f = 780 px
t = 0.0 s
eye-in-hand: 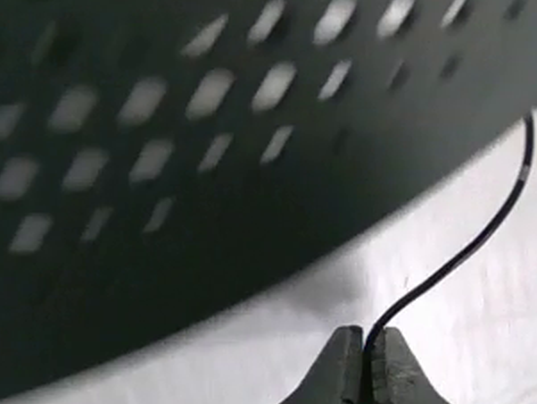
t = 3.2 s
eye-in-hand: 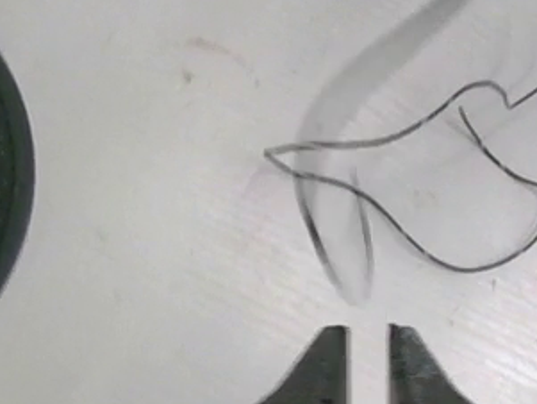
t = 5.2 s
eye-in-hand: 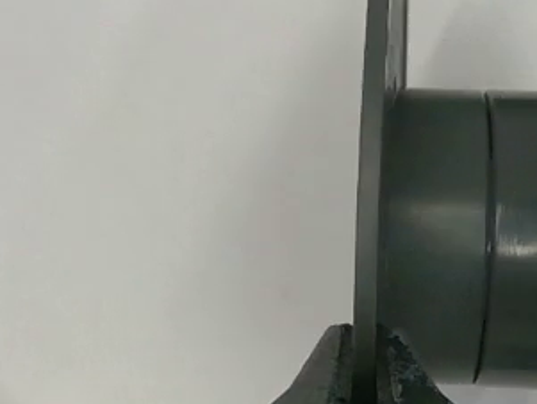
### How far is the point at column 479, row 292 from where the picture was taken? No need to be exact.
About 156 mm

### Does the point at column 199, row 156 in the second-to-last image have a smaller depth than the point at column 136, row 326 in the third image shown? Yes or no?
Yes

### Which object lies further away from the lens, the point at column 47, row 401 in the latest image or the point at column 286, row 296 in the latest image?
The point at column 47, row 401 in the latest image

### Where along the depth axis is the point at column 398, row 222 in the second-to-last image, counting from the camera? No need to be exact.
About 342 mm

